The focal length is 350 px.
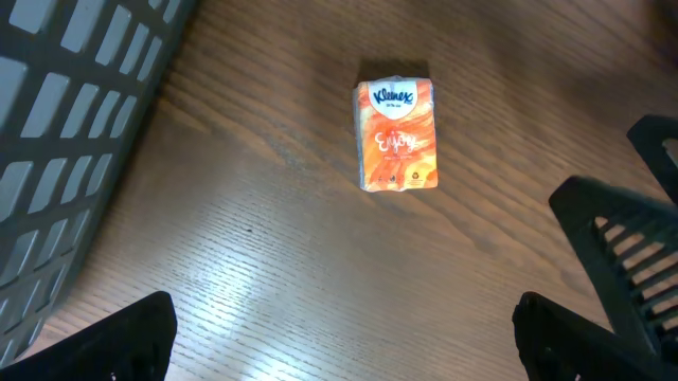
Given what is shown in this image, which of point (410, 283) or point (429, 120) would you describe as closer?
point (429, 120)

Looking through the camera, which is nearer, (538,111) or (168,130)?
(168,130)

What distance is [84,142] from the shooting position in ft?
0.538

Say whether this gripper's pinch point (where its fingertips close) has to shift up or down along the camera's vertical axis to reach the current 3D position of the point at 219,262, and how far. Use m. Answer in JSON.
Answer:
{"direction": "down", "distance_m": 0.020}

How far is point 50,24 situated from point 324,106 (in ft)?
0.542

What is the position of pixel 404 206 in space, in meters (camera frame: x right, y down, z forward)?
(0.048, 0.012, 0.267)

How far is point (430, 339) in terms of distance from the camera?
28.0cm

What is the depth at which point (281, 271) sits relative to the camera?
264 millimetres

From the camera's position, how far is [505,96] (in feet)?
0.870

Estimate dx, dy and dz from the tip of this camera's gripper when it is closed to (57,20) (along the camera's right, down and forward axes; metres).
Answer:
(-0.095, -0.091, 0.019)

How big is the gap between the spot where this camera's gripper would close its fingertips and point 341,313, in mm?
187

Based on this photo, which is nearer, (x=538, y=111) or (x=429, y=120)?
(x=429, y=120)

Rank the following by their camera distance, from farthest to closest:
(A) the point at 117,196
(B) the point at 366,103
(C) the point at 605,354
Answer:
(A) the point at 117,196 → (B) the point at 366,103 → (C) the point at 605,354

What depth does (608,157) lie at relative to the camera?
277mm

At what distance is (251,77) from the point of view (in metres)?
0.248

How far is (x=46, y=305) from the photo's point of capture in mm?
205

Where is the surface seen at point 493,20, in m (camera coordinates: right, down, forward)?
(0.114, -0.130, 0.259)

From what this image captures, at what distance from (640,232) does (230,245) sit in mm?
236

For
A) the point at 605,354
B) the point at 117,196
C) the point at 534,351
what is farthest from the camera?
the point at 117,196

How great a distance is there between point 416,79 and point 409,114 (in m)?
0.025

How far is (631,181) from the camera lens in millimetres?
280

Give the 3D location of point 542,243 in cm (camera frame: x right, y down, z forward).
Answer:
(16.4, 4.3, 27.9)

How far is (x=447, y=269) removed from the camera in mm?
275

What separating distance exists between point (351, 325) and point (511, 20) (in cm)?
26.7

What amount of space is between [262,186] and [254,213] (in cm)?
2.1

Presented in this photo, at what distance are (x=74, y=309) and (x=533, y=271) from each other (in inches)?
14.14

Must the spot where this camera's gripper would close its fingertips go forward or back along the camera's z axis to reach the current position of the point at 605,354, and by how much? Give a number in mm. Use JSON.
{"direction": "back", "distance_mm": 33}
